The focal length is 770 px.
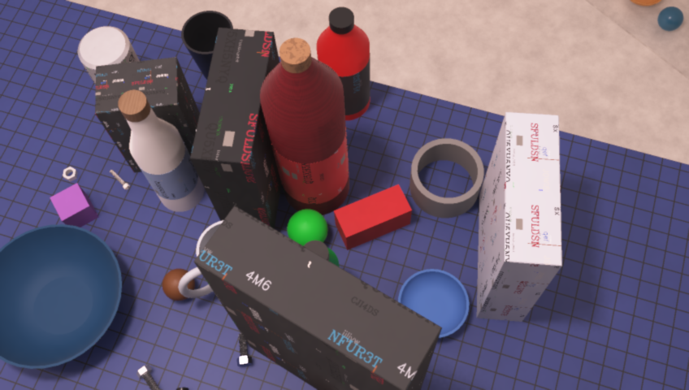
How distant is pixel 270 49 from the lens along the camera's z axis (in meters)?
0.856

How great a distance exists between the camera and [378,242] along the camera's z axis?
98.1 cm

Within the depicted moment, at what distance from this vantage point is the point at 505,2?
2.200 m

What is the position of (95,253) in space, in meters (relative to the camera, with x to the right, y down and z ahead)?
(-0.312, 0.074, 0.957)

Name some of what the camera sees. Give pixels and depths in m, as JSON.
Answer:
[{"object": "bowl", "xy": [55, 295], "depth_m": 0.962}, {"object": "bolt", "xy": [244, 353], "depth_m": 0.917}, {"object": "bottle", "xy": [307, 128], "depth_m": 0.785}, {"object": "cube", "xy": [74, 206], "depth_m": 0.973}]

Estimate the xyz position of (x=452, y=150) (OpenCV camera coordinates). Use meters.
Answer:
(0.140, -0.058, 0.996)

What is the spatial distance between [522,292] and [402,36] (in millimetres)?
1446

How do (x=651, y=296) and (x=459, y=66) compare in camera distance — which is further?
(x=459, y=66)

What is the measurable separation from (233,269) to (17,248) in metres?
0.445

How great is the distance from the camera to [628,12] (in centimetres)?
216.2

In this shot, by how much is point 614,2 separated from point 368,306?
1.848 meters

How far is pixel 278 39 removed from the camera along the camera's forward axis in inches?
85.57

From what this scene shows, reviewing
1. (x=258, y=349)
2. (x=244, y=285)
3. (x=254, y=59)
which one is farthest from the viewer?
(x=258, y=349)

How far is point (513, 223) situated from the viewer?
755 mm

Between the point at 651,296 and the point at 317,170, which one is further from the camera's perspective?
the point at 651,296

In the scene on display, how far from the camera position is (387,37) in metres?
2.164

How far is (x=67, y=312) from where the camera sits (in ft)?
3.126

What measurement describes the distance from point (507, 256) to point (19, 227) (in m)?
0.642
